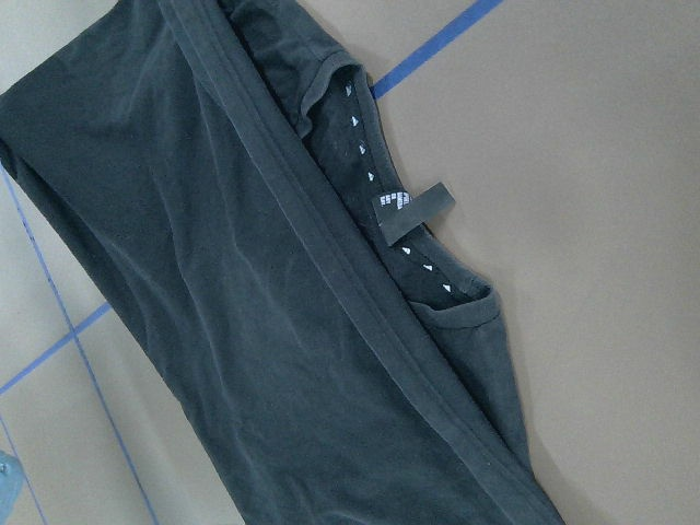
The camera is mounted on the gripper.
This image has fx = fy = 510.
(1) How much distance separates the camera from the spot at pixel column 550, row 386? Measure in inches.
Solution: 12.5 inches.
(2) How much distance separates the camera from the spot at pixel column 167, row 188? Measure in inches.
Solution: 19.1 inches.
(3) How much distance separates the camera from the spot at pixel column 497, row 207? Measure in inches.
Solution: 12.4 inches.
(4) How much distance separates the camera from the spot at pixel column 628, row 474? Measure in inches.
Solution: 11.9 inches.
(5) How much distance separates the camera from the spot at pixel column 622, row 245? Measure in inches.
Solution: 11.0 inches.
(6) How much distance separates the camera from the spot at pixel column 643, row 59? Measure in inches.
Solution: 10.0 inches.
